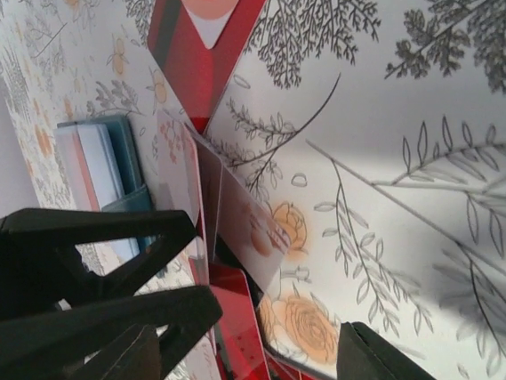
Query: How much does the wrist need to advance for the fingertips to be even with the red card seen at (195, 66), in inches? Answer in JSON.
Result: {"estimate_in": 3.3}
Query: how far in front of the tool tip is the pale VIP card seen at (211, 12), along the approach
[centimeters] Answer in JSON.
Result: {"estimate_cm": 7.3}
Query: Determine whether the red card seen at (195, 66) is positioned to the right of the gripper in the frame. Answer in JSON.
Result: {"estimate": false}
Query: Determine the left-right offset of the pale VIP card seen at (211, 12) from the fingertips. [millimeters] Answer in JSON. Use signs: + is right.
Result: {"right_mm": -16}
